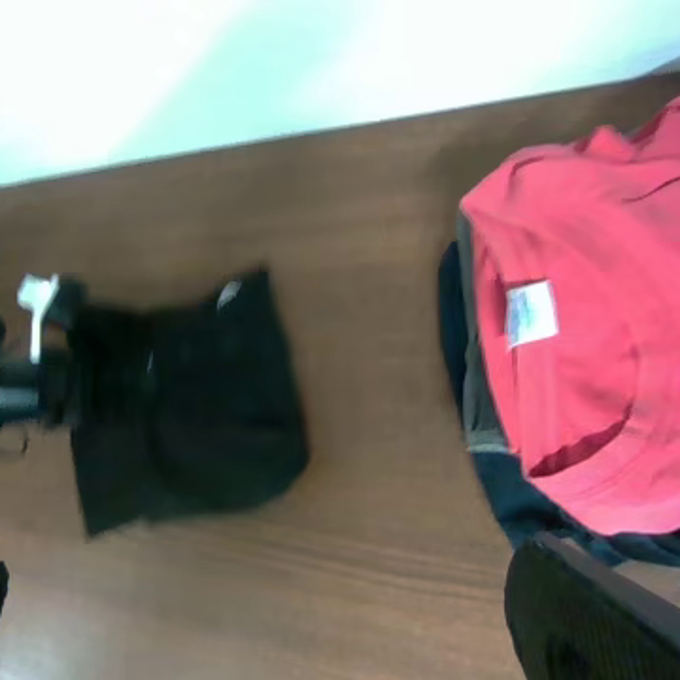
Along the tool axis, the T-shirt at x=667, y=238 sits beyond the tool tip by 28.6 cm.
Relative to the gripper, the T-shirt at x=667, y=238 is on the right.
